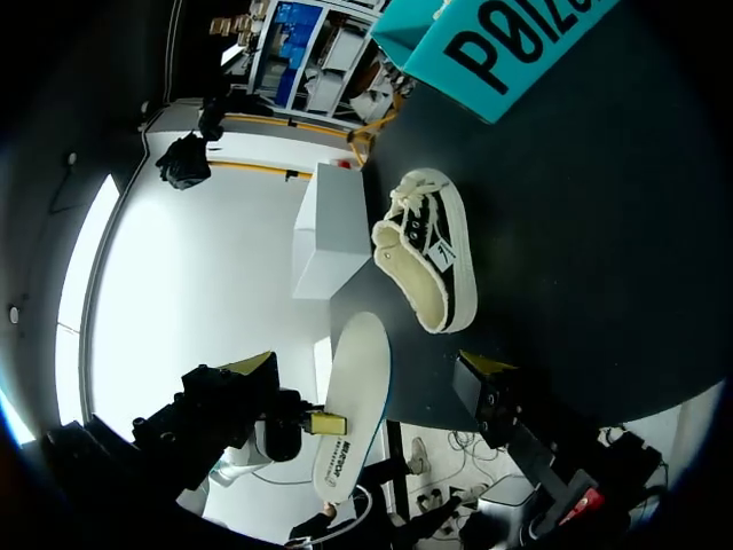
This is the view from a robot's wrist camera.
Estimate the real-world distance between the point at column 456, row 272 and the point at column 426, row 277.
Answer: Somewhere around 1.8 in.
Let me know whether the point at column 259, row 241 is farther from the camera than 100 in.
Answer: No.
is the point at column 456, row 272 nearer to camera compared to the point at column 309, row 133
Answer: Yes.
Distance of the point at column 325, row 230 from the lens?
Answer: Approximately 21.9 in.
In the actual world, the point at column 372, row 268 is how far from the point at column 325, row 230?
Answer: About 5.6 in, straight-line.
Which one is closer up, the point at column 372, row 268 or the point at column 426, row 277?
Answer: Going with the point at column 426, row 277.
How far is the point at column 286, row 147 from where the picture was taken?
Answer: Close to 79.8 in.
